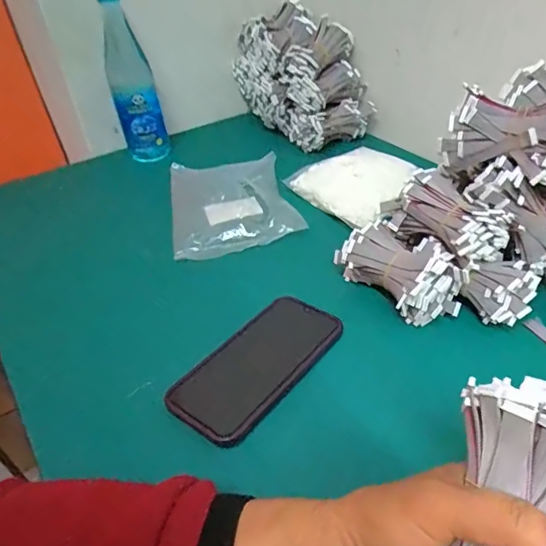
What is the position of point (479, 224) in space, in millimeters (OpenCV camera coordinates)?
(176, -41, 395)

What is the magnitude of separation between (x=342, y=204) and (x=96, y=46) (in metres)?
0.503

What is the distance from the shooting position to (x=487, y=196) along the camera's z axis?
0.408 m

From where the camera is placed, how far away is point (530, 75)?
1.393 ft

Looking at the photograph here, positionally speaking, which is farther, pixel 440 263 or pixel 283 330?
pixel 283 330

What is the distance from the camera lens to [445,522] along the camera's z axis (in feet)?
0.611

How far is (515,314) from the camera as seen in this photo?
1.312 ft

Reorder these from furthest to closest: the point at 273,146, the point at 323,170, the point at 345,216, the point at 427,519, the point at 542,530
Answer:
the point at 273,146 > the point at 323,170 > the point at 345,216 > the point at 427,519 > the point at 542,530

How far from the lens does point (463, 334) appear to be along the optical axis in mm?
437

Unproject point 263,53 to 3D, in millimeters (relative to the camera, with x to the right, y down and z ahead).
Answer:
(-12, -337, 760)

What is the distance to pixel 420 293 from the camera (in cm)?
40.9

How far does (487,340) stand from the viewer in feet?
1.404

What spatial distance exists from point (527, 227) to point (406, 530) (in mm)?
319

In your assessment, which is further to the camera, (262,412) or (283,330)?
(283,330)

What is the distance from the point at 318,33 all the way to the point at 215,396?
0.590 meters

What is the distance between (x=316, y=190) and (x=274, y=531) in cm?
46.0

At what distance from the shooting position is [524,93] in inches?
16.90

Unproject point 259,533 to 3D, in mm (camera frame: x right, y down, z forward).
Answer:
(-6, 127, 224)

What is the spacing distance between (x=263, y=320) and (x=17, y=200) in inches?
16.63

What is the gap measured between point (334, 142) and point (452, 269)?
0.419 meters

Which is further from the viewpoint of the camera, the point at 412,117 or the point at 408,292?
the point at 412,117

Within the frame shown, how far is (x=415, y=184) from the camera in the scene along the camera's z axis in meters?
0.444

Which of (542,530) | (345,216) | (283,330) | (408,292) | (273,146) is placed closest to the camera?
(542,530)
